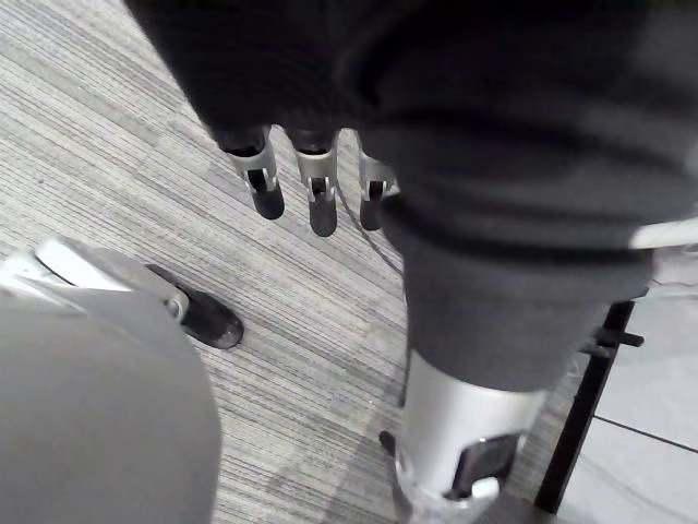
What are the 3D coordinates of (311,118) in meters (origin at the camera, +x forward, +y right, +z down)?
(0.087, -0.013, -0.041)

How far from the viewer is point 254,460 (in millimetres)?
536

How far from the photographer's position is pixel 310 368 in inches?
22.23

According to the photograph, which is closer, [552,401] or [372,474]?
[372,474]

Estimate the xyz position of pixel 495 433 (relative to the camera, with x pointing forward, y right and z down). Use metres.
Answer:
(0.098, 0.040, 0.048)

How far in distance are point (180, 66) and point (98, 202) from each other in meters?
0.554

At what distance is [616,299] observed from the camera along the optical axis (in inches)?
2.50

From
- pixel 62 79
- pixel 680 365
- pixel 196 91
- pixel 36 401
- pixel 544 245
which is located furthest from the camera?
pixel 680 365

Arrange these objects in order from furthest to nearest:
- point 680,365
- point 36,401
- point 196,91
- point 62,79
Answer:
point 680,365, point 62,79, point 36,401, point 196,91

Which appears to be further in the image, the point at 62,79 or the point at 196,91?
the point at 62,79

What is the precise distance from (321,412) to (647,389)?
2.128 feet

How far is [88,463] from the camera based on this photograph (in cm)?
13.7

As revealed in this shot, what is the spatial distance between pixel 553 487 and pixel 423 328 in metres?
0.872

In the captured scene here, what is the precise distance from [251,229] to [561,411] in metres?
0.780

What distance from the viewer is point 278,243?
1.825 ft

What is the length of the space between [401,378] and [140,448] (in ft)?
1.640

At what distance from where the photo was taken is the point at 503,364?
0.080 metres

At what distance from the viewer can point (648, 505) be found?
559 mm

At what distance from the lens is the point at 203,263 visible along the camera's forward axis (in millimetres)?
524

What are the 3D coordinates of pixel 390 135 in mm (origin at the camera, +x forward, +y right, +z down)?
(72, 7, -30)

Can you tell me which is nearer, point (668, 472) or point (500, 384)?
point (500, 384)

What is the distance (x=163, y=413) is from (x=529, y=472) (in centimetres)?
82.1

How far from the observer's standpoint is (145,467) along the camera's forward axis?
15.8 centimetres
